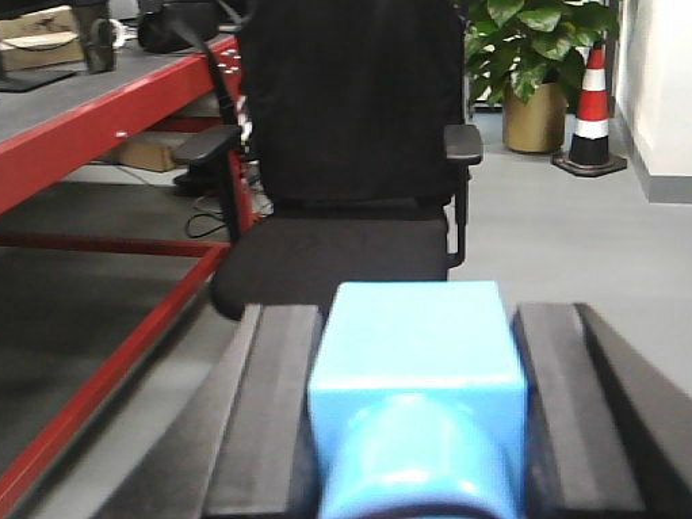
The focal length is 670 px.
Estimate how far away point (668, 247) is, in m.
2.185
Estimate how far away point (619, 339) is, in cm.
10.0
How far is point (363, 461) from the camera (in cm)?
7.8
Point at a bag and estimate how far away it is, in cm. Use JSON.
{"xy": [190, 4], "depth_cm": 180.1}
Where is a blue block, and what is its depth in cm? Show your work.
Position in the image: (419, 380)
Edges: (309, 400), (524, 400)
Span in the image = 524 - 309 = 215 px
Actual span ~ 2.8 cm
Depth = focal length * actual span / span in the image = 670 * 2.8 / 215 = 8.7 cm
